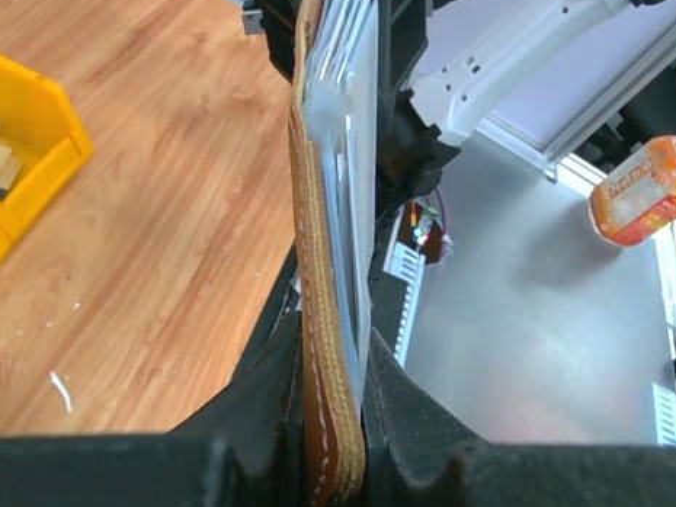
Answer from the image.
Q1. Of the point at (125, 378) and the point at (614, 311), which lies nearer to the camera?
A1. The point at (125, 378).

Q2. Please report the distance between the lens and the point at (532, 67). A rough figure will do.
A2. 551 mm.

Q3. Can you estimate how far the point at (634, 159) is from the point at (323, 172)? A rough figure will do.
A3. 867 mm.

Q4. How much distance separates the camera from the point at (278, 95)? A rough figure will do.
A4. 751 mm.

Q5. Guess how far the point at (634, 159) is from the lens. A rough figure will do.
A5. 861 mm.

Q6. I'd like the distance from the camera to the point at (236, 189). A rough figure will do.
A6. 641 mm.

